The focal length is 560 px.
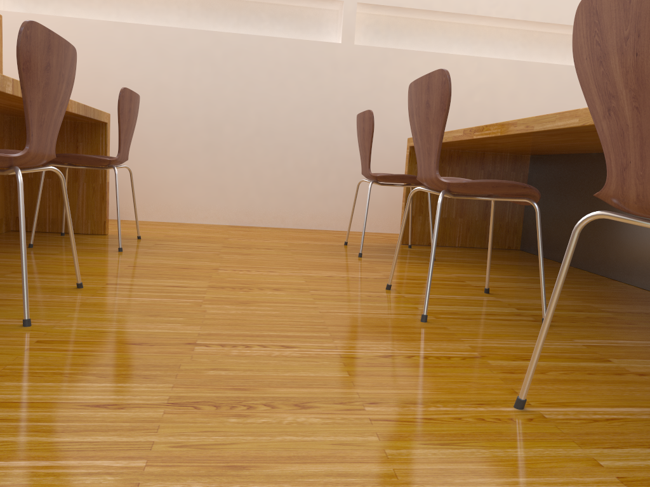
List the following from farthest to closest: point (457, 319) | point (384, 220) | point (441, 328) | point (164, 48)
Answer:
1. point (384, 220)
2. point (164, 48)
3. point (457, 319)
4. point (441, 328)

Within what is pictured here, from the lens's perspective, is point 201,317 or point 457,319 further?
point 457,319

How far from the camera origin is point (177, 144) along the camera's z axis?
3.56 meters

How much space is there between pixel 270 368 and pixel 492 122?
3.15 m

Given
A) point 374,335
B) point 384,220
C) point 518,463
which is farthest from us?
point 384,220

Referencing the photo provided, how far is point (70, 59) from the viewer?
150cm

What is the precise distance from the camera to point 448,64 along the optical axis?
12.2 feet

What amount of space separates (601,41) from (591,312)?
1.20 meters

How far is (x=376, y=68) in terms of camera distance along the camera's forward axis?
366cm

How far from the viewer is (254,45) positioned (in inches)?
139

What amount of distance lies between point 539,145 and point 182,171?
218 centimetres

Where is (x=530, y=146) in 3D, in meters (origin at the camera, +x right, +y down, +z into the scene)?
(0.92, -0.43, 2.51)

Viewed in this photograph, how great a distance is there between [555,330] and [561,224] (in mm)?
1510

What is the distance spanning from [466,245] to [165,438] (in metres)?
2.71

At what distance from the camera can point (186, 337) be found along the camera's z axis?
128cm

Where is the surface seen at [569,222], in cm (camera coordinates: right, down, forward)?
(123, -11, 284)

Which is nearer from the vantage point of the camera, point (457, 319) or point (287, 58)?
point (457, 319)

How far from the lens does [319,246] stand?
2.94 meters

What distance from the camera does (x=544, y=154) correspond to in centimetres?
307

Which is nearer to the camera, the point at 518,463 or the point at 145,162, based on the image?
the point at 518,463

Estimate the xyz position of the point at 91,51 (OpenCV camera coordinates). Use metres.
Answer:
(-1.42, -1.17, 3.42)

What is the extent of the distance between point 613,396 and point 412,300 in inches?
30.8

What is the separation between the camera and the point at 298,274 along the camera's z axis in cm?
212
